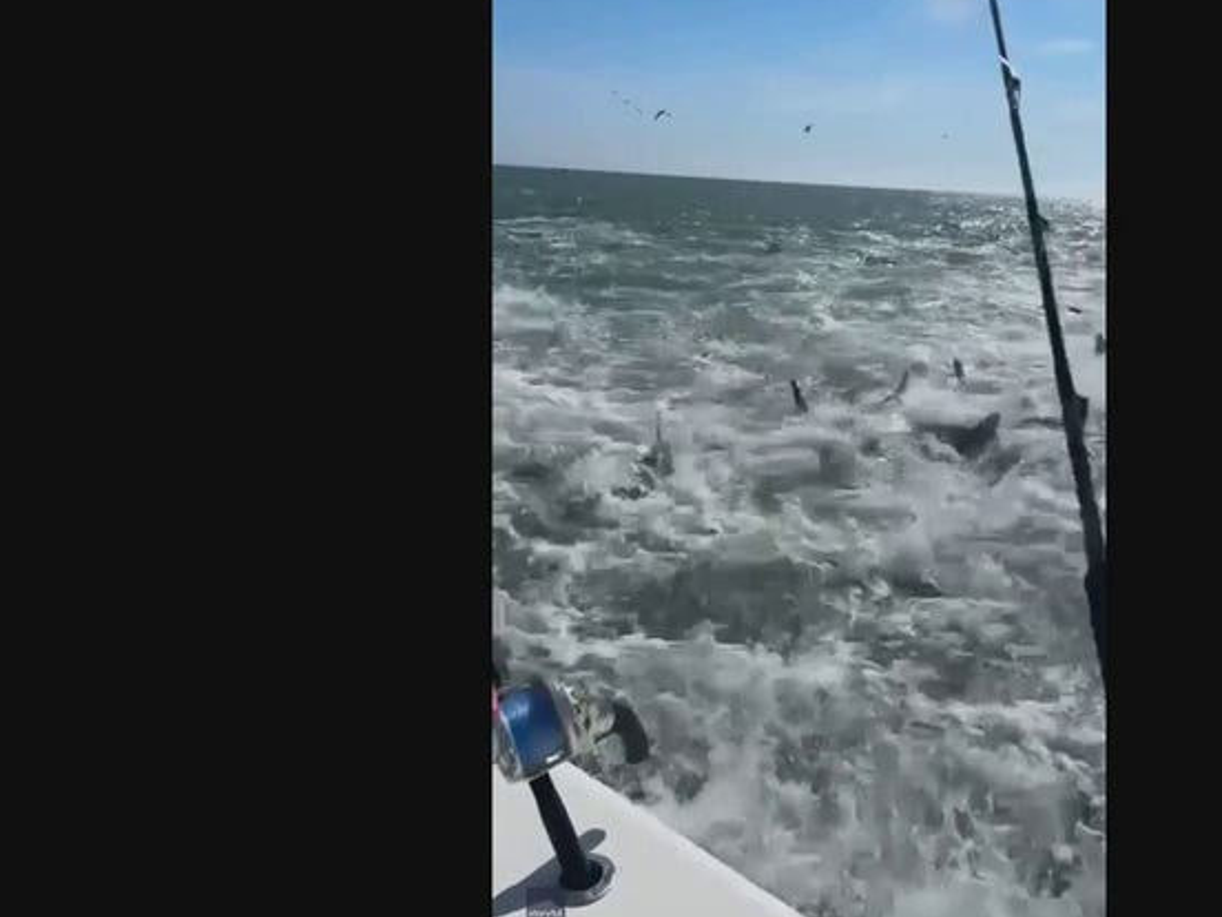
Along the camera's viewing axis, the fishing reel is one hundred twenty-eight centimetres out.
